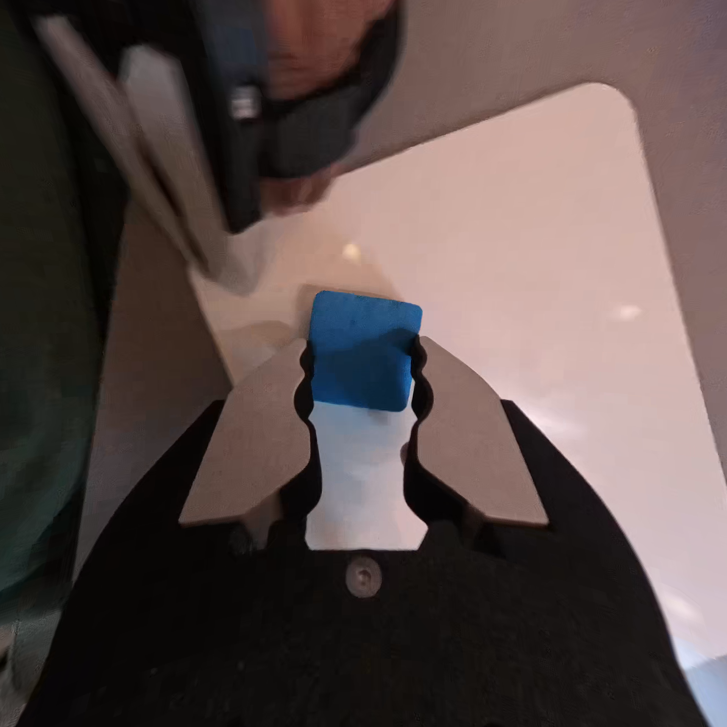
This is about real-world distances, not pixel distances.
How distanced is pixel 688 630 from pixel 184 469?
0.902 ft

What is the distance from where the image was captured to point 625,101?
148 millimetres

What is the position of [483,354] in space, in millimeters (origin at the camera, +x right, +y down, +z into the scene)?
(62, -5, 158)

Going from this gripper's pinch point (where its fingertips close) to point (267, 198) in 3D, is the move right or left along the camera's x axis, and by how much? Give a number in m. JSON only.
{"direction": "left", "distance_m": 0.035}

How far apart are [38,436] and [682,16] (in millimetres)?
367

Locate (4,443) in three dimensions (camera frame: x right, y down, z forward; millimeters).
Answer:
(-160, 36, 136)

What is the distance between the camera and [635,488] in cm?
16.4

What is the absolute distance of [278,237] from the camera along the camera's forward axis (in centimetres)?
15.3

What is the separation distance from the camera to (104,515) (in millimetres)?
165

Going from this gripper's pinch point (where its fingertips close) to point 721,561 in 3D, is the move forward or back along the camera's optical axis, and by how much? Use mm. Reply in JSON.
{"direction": "forward", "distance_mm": 24}

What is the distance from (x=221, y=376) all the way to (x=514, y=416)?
0.138 meters

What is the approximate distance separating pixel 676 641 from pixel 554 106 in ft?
0.964

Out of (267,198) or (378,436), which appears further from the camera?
(378,436)

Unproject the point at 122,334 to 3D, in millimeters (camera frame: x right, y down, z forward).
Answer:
(-124, -15, 157)

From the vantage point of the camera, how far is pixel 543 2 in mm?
144

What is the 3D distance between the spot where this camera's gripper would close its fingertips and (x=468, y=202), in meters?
0.089

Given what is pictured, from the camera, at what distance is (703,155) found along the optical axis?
0.494ft

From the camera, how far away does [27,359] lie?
5.38 inches

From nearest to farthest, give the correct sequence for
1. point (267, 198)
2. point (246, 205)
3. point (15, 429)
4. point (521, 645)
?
point (521, 645) → point (246, 205) → point (267, 198) → point (15, 429)

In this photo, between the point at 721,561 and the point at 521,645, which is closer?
the point at 521,645

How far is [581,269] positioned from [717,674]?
24.3 cm

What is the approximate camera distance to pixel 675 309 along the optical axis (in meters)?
0.157

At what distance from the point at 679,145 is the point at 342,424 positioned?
8.56 inches

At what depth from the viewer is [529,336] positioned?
0.516 ft

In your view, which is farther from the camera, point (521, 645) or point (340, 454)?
point (340, 454)

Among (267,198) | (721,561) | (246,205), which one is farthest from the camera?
(721,561)

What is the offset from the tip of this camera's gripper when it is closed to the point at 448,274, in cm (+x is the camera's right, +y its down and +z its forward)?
(4.3, -3.7, 1.0)
